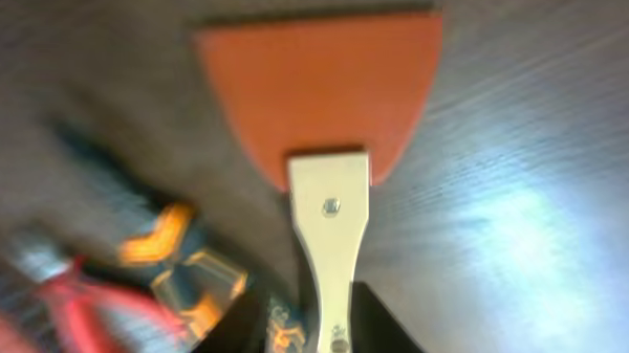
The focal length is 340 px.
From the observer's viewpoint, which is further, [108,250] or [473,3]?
[108,250]

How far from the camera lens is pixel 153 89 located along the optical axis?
149mm

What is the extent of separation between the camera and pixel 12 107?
15.0cm

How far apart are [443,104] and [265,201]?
9.7 centimetres

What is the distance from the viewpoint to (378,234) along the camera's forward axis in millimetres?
181

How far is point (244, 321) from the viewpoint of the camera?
0.07 meters

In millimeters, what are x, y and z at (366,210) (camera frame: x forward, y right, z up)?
(164, 25, -16)

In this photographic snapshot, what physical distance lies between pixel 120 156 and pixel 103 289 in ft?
0.25

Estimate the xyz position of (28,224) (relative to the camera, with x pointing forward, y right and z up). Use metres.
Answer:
(0.174, -0.151, -0.025)

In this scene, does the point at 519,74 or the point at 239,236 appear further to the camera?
the point at 239,236

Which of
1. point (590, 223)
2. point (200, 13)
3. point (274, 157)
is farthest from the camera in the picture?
point (590, 223)

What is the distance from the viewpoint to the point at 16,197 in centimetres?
16.8

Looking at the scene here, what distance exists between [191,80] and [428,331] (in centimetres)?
19.4

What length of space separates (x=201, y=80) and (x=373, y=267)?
0.13 meters

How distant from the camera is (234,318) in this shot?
0.229ft

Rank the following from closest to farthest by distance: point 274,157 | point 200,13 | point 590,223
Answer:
point 200,13 → point 274,157 → point 590,223

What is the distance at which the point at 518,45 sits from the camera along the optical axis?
0.481 ft

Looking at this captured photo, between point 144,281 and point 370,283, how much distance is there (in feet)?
0.42

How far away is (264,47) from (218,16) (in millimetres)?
22

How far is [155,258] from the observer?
6.32 inches

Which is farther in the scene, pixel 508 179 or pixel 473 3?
pixel 508 179

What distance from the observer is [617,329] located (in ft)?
0.69

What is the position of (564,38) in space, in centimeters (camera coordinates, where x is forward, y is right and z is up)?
(14.6, 10.7, 5.9)
